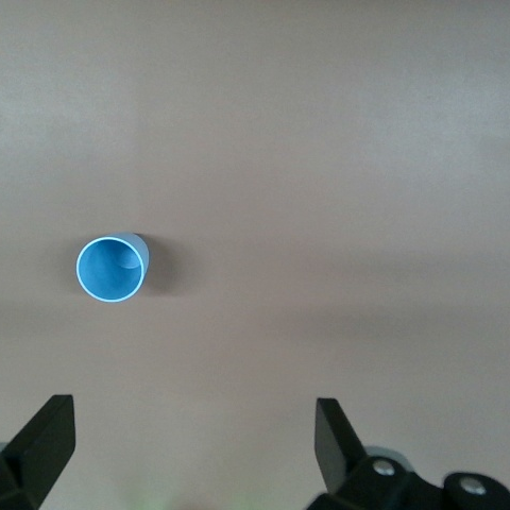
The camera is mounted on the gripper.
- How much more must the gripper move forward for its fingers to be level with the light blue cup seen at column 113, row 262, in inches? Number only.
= 16.2
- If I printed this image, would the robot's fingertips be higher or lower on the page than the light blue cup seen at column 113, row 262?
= lower
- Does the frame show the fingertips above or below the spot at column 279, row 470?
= above
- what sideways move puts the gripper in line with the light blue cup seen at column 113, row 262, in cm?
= left 14.1
